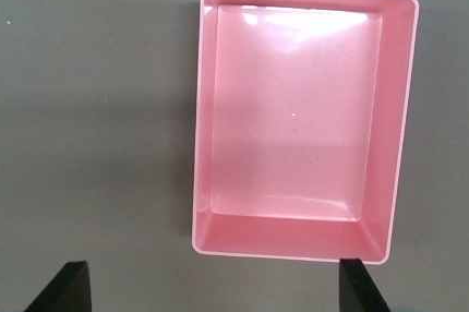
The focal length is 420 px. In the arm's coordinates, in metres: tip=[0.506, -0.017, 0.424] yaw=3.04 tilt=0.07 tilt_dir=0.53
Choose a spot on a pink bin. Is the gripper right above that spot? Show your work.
Pink bin: at (307, 68)
Spot straight below the gripper: (248, 107)
Gap right in the picture ≈ 0.079 m
Gap up in the picture ≈ 0.053 m
Picture right, in the arm's axes = (cos(yaw), sin(yaw)) = (cos(3.04), sin(3.04)) = (-0.995, 0.101)
Picture up, in the arm's axes = (-sin(yaw), cos(yaw)) = (-0.101, -0.995)
Move = gap right · picture right + gap up · picture up = 0.079 · (-0.995, 0.101) + 0.053 · (-0.101, -0.995) = (-0.084, -0.045) m
Target = tip + move = (0.506, -0.017) + (-0.084, -0.045) = (0.422, -0.062) m
Distance to move = √((-0.084)² + (-0.045)²) = 0.095 m
Lined up (within 0.02 m)? 0.095 ≥ 0.02, so no
